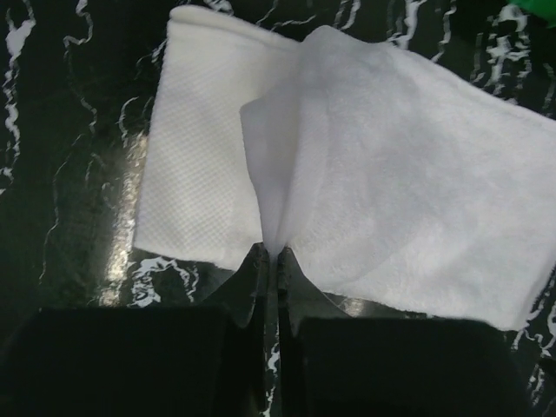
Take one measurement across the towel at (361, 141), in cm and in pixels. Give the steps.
Real span: about 20.2 cm
Edge pixels: (327, 290), (384, 44)
Span in pixels = sqrt((384 - 327)^2 + (290 - 44)^2) = 253 px
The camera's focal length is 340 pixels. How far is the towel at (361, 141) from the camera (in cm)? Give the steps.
Depth = focal length * real span / span in pixels = 340 * 20.2 / 253 = 27.1 cm
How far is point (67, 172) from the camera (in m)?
0.267
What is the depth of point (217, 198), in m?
0.278
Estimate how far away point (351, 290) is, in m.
0.294
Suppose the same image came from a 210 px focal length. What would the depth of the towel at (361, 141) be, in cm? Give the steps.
Depth = focal length * real span / span in pixels = 210 * 20.2 / 253 = 16.8 cm
